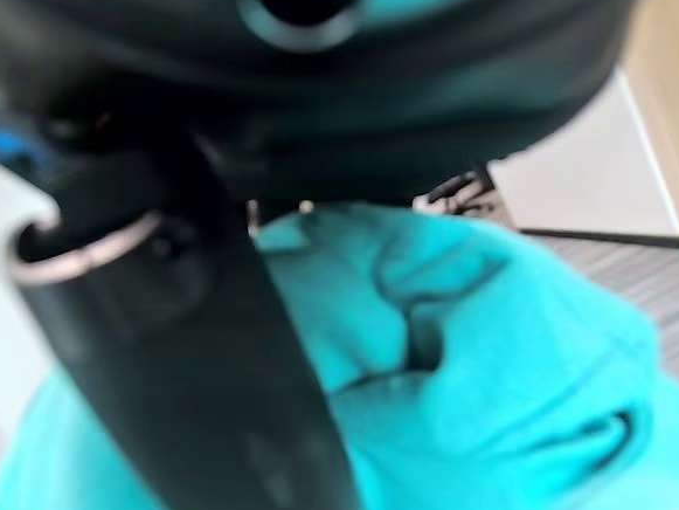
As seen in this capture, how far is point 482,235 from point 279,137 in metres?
0.053

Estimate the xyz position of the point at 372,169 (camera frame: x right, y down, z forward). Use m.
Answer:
(0.006, -0.017, 0.071)

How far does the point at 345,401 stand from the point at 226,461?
0.024m

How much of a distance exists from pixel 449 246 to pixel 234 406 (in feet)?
0.186

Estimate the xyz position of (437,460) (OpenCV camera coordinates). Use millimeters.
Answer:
(18, 38, 64)

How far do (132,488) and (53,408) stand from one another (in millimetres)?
26

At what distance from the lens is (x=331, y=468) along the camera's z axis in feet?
0.206

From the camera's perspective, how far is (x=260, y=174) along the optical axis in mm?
69

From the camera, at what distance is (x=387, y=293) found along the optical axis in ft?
0.247

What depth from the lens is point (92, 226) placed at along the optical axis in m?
0.055

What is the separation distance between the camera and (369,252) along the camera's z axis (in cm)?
7.9

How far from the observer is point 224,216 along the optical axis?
0.201 ft

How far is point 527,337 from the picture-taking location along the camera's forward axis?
0.232 feet

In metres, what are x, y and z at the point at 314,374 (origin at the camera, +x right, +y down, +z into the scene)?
(-0.005, 0.023, 0.064)

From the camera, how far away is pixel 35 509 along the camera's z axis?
73mm

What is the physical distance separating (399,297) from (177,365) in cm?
4.5

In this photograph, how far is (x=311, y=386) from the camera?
0.064 metres

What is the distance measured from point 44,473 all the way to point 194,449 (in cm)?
4.0
